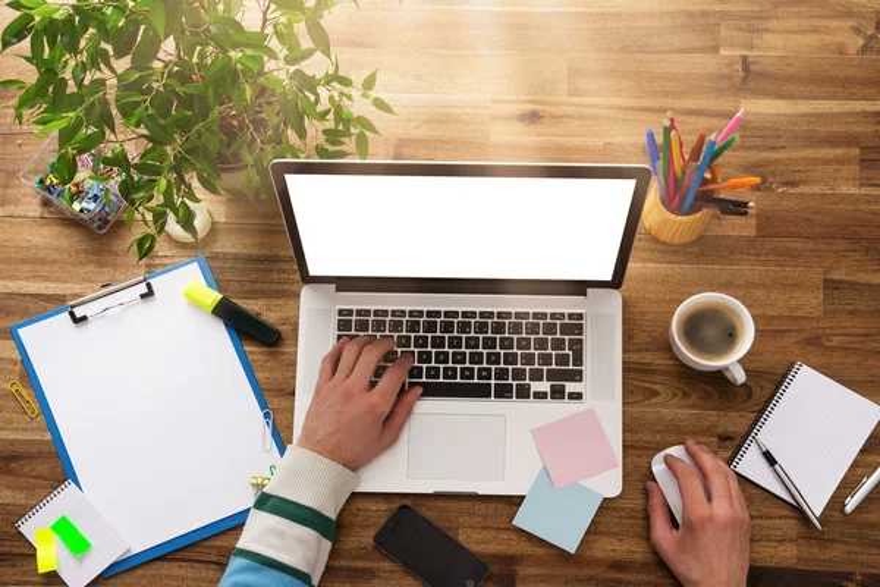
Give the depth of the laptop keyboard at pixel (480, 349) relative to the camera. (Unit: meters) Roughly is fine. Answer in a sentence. The z-distance from the camera to the laptop keyboard at pixel (480, 349) is 1.29 m.
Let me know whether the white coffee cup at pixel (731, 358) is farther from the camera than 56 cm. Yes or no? Yes.
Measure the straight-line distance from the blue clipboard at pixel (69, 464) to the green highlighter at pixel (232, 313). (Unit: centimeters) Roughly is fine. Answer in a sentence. The real-world distance between the blue clipboard at pixel (69, 464) and the green highlighter at pixel (232, 313) is approximately 24 cm.
